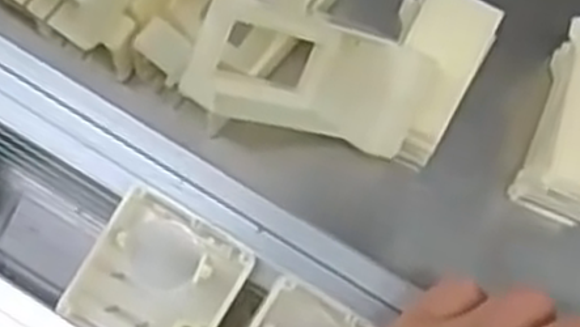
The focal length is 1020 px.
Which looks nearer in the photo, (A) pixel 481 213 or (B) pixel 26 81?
(B) pixel 26 81

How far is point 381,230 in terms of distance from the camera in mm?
524

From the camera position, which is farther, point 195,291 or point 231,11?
point 231,11

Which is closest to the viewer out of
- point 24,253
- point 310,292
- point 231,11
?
point 310,292

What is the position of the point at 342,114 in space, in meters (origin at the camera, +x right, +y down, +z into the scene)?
(0.024, -0.023, 0.472)

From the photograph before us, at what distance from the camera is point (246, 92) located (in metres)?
0.457

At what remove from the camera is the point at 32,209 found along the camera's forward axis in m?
0.478

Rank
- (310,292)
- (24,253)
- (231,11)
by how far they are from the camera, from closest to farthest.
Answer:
(310,292), (231,11), (24,253)

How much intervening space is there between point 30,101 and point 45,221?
4.81 inches

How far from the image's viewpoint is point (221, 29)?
430 mm

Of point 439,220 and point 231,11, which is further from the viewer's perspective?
point 439,220

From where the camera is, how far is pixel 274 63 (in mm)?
501

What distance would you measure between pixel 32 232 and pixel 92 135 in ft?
0.420

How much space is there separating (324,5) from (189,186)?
0.557 ft

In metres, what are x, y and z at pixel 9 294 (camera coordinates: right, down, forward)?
(-0.097, 0.045, 0.350)

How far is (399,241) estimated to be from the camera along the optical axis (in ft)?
1.702

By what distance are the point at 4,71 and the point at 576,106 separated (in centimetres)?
25.5

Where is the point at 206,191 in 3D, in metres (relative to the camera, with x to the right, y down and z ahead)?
(-0.031, 0.010, 0.373)

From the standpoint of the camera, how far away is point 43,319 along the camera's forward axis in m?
0.350

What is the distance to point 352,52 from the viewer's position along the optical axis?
1.560ft

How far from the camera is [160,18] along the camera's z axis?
0.464 metres

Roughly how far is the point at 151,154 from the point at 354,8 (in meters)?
0.242

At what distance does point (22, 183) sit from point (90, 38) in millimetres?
79
